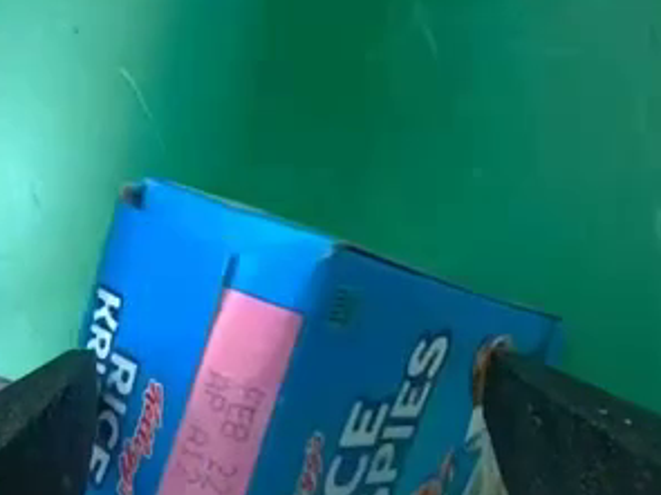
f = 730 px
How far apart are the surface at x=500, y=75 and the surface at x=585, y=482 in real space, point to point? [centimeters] In the real scene, the surface at x=500, y=75 and the surface at x=585, y=482 are separated by 15.2 cm, point to point.
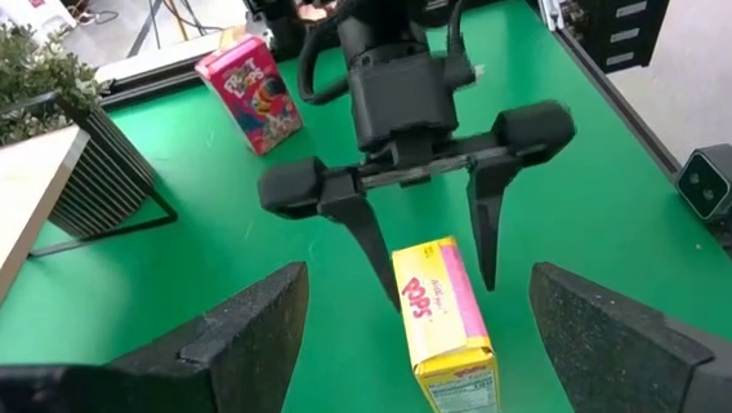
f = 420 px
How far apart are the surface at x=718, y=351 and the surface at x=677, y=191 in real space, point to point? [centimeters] In the real scene, the surface at x=718, y=351 and the surface at x=677, y=191 are separated by 37.1 cm, point to point.
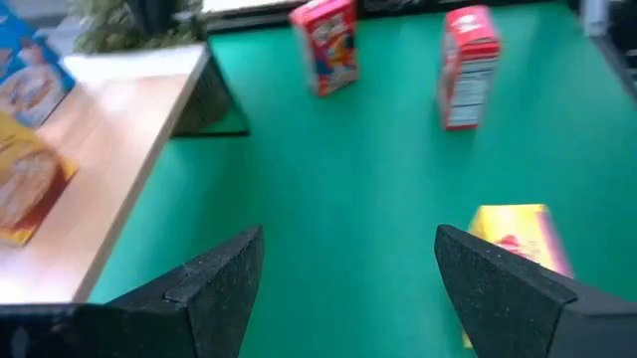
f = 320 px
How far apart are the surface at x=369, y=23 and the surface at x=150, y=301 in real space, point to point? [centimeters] In the real scene, the surface at x=369, y=23 and the surface at x=150, y=301 are separated by 63.2 cm, point to point.
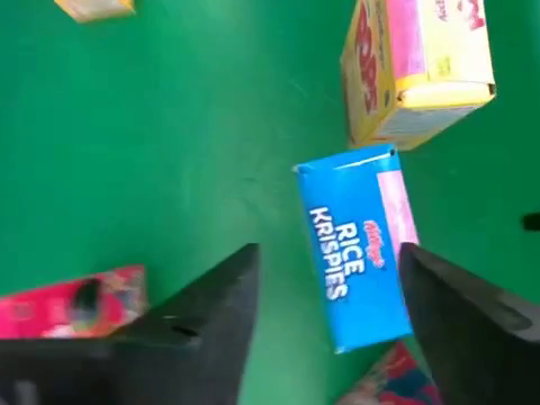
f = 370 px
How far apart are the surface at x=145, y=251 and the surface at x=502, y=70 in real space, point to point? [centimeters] In the real scene, the surface at x=145, y=251 and the surface at x=502, y=70 are separated by 29.3 cm, point to point.
